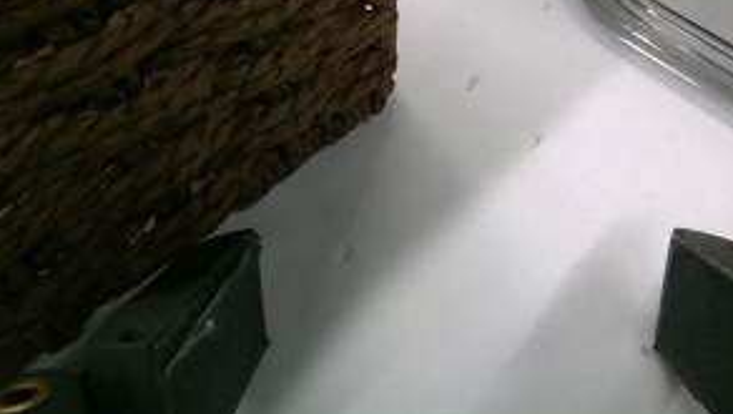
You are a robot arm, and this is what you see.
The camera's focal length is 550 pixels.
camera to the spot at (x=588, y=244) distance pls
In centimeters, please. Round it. 11 centimetres
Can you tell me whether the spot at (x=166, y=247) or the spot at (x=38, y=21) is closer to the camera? the spot at (x=38, y=21)
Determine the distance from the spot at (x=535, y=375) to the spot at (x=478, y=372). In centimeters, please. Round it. 1 centimetre
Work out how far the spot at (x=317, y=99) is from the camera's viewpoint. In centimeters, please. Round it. 11 centimetres
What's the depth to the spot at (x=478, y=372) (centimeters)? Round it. 10 centimetres
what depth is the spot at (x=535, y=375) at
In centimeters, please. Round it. 9 centimetres
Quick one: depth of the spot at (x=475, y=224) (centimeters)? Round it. 11 centimetres
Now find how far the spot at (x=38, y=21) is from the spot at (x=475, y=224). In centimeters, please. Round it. 8 centimetres
